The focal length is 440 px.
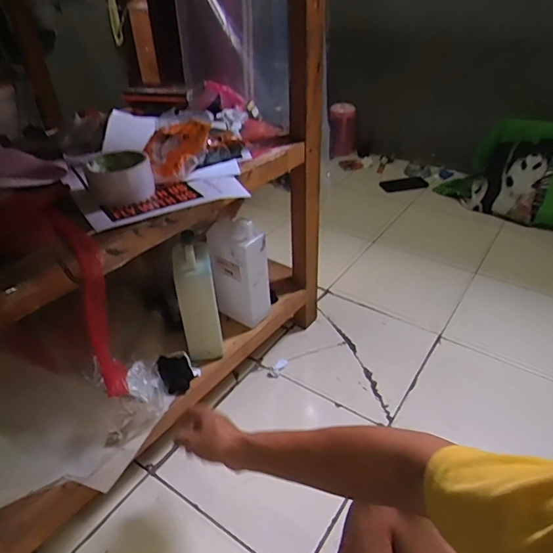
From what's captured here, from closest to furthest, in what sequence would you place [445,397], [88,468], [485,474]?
[485,474]
[88,468]
[445,397]

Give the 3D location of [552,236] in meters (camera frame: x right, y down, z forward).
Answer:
(0.914, -0.131, 1.464)

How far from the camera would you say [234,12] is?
1.18 m

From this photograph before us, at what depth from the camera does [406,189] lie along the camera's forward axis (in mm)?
1697

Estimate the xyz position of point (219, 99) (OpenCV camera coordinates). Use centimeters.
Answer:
(-12.8, -39.3, 98.3)

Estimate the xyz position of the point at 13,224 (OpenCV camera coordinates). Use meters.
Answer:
(-0.304, -0.060, 0.512)

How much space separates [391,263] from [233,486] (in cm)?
83.8

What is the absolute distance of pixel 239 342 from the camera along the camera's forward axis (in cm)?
82.4

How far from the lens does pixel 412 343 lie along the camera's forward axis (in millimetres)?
1055

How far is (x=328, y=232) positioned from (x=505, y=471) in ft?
3.57

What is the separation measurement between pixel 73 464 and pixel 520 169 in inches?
61.61

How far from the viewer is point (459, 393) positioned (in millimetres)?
1055

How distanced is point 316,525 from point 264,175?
551 millimetres

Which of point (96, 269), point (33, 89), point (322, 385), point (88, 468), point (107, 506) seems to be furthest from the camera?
point (33, 89)

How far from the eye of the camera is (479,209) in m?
1.62

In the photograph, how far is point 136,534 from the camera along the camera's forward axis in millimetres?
668

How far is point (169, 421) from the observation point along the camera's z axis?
31.28 inches

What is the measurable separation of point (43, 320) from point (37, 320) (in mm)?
11

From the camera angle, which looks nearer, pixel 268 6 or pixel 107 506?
pixel 107 506

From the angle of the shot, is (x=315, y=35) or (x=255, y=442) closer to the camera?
(x=255, y=442)

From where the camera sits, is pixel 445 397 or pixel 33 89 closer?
pixel 445 397

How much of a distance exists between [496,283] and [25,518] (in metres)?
1.15

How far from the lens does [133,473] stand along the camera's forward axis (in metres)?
0.75
